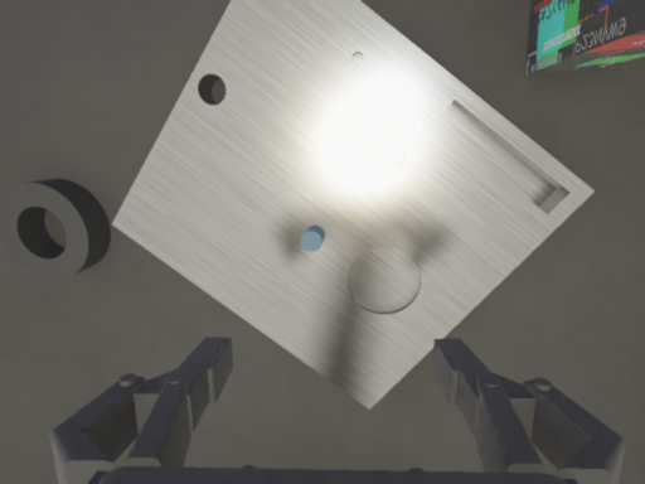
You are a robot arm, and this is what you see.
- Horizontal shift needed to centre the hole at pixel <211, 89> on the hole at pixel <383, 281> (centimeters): 13
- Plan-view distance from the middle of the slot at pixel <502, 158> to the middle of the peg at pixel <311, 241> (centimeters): 10
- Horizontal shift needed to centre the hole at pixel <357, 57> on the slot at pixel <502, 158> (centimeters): 8
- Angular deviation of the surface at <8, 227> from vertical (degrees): 90
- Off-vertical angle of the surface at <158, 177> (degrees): 90
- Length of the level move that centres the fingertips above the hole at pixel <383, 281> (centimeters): 2
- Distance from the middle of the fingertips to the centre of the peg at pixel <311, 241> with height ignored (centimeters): 4
